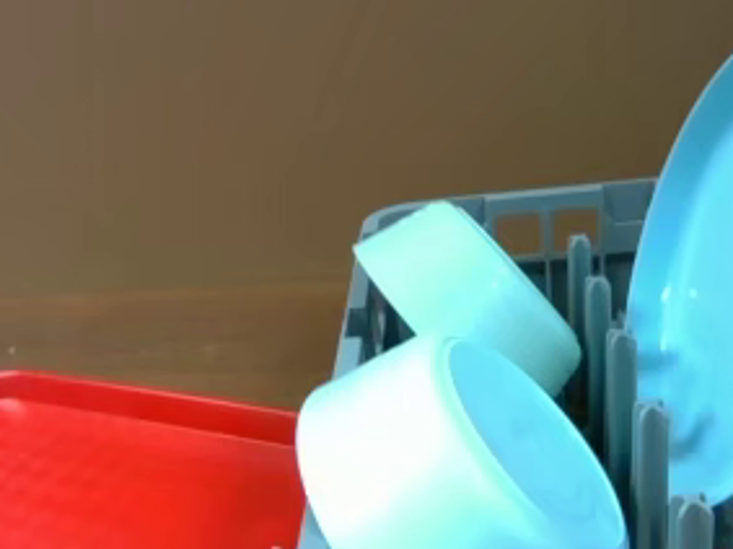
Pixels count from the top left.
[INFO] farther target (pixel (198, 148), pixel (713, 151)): pixel (198, 148)
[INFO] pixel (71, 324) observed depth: 0.641 m
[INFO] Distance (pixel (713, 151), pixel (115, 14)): 0.425 m
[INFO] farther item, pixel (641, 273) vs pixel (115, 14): pixel (115, 14)
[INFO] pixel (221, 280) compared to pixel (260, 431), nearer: pixel (260, 431)
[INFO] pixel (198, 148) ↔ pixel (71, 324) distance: 0.165 m
